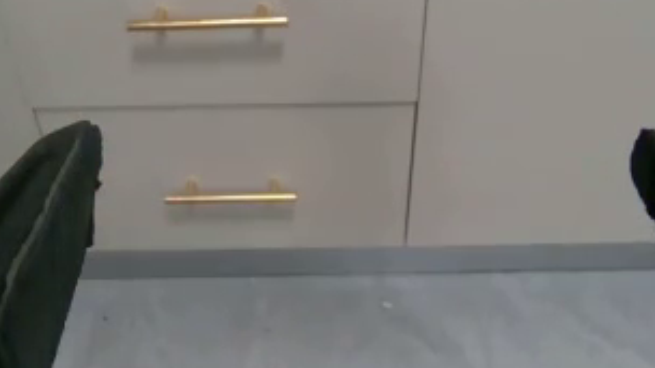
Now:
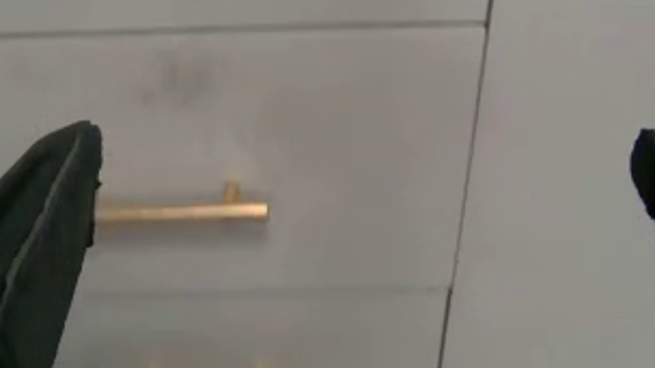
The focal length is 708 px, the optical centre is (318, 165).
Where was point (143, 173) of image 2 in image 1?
out of view
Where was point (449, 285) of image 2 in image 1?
[415, 100]
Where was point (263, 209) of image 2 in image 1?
[283, 22]
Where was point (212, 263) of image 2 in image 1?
[242, 79]
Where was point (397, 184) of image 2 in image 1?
[373, 11]
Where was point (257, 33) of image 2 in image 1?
out of view
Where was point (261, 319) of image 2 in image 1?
[276, 133]
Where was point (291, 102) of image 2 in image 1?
out of view
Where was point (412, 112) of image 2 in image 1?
out of view
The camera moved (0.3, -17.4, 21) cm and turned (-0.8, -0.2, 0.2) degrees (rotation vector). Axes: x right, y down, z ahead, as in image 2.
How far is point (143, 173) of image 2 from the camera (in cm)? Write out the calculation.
In image 1: out of view, so can't triangulate
Depth by eye ≈ 46.6 cm
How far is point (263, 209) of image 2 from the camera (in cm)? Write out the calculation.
In image 1: (283, 22)
Lens distortion: small
Without the rotation = (283, 22) rotated by (0.8, 0.2, -0.2) degrees = (285, 12)
Parallax in y = 12 − 209 = -197 px
Pixels from centre = 12 − 165 = -153 px
Depth = (focal length × move down − pixels from centre × move ahead) / parallax = (708 × (-17.4) − (-153) × 21) / (-197) = (-12319.2 − (-3213)) / (-197) = -9106.2 / (-197) = 46.2 cm
